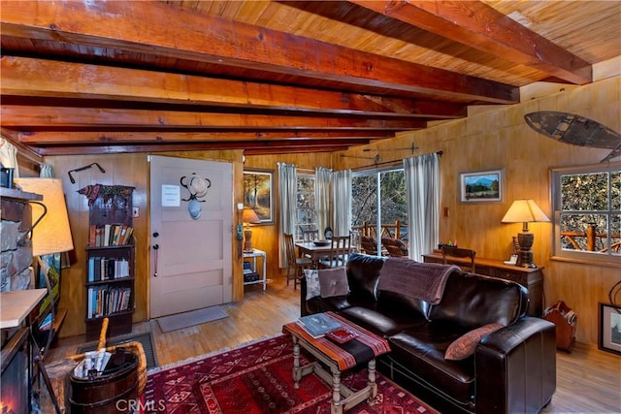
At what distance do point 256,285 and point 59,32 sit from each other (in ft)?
14.9

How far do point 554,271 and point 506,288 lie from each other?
1.46m

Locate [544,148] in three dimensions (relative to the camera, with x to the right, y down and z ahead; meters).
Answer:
(2.62, -0.65, 3.20)

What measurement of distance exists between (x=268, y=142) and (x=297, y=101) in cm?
199

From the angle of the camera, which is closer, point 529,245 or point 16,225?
point 16,225

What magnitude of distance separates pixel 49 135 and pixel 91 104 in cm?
83

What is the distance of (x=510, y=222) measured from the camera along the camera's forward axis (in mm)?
3174

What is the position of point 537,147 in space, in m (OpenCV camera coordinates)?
(2.58, -0.67, 3.25)

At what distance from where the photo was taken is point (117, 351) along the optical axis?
6.74 ft

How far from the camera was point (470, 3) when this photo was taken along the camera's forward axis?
5.29ft

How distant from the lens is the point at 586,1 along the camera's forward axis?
1.73 metres

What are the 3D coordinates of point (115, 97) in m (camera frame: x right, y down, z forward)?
(-1.20, -0.68, 1.76)

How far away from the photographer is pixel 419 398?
6.86 feet

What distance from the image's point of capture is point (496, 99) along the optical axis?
3.04m

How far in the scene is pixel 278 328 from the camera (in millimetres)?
3383

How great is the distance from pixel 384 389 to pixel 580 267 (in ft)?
8.11

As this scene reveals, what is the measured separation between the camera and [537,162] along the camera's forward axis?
3.26 meters

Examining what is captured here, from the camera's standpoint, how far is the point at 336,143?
5168 millimetres

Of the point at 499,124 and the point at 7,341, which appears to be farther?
the point at 499,124

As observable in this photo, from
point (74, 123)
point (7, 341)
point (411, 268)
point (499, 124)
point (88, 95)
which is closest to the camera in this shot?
point (7, 341)

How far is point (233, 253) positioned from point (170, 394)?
90.7 inches

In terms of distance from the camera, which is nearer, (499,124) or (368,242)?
(499,124)

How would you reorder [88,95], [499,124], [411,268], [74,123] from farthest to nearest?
[499,124] > [411,268] > [74,123] > [88,95]
